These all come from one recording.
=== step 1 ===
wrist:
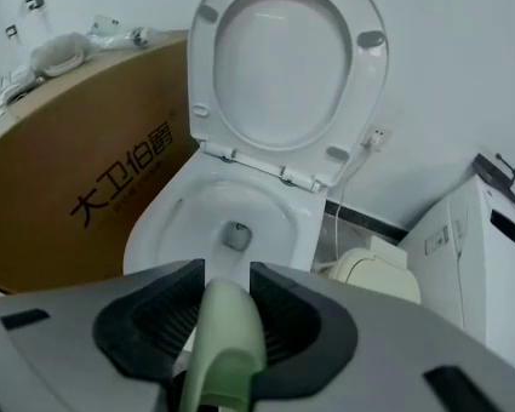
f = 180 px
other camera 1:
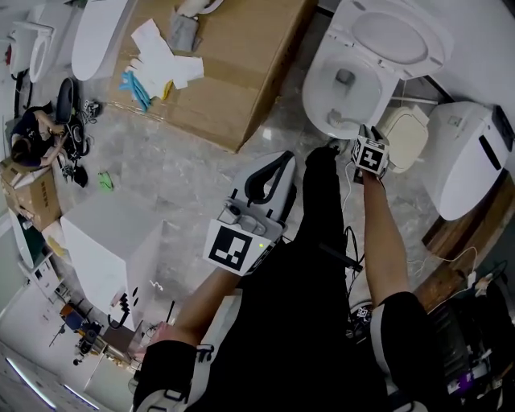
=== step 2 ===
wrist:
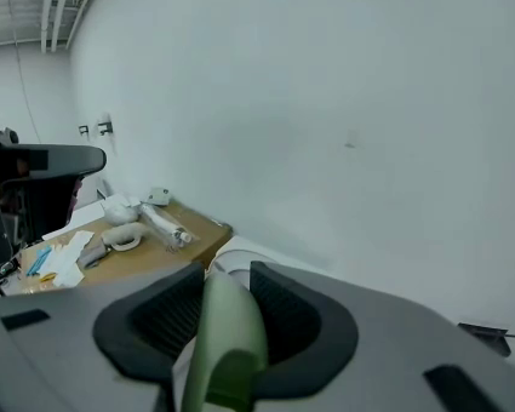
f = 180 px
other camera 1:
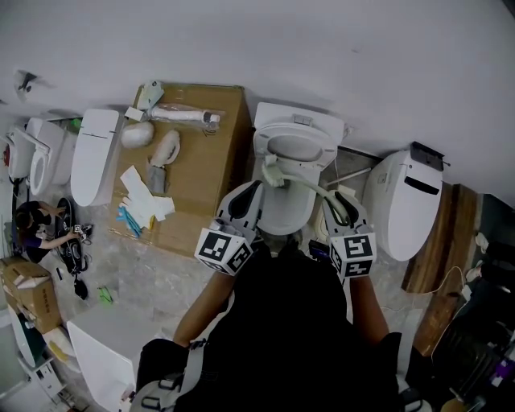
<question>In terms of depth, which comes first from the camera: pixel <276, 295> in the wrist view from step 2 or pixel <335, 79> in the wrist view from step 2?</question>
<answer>Pixel <276, 295> in the wrist view from step 2</answer>
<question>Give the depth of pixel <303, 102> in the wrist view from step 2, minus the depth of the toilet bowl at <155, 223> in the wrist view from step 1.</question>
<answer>64 millimetres</answer>
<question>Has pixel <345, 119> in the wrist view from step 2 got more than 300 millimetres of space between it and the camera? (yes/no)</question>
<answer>Yes</answer>
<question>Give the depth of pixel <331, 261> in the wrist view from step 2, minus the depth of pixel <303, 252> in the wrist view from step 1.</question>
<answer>221 millimetres</answer>
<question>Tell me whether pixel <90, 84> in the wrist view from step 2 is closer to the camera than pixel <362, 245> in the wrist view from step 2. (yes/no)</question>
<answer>No</answer>
